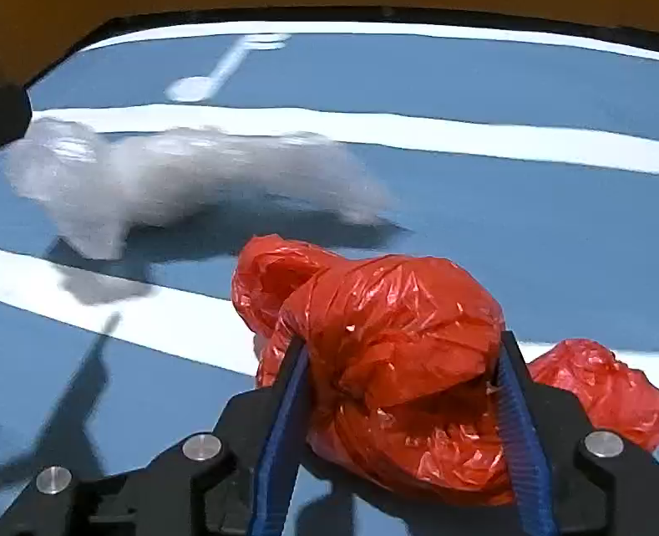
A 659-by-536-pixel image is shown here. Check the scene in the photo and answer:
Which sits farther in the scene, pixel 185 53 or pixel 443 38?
pixel 185 53

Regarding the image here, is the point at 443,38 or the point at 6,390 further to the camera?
the point at 443,38

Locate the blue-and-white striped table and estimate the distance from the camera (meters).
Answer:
(573, 195), 0.216 meters

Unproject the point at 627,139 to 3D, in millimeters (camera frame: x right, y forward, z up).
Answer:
(159, 238, 68)

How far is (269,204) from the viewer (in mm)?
239

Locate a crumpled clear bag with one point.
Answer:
(189,186)

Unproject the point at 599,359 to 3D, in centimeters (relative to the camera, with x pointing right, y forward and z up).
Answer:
(6.4, 11.0, -2.3)

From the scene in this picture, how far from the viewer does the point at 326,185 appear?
198 mm

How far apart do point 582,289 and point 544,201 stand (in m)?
0.05

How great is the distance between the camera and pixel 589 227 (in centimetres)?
20.3

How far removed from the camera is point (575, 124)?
25.3cm

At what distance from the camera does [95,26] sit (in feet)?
5.70

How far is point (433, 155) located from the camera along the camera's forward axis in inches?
9.74

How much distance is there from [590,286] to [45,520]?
0.621ft

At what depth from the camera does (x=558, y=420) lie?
0.269 feet

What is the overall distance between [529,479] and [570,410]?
16 millimetres

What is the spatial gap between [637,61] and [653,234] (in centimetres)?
18.2

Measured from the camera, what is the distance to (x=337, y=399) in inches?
4.62

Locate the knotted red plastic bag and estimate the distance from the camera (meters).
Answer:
[397, 345], 0.108 meters

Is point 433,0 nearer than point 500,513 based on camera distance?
No
